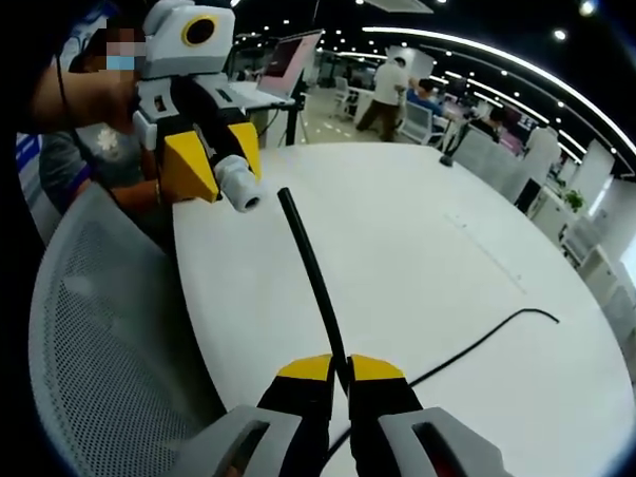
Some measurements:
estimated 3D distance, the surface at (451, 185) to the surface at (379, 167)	11.7 inches
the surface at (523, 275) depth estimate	15.0 inches
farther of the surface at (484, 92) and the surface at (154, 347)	the surface at (484, 92)
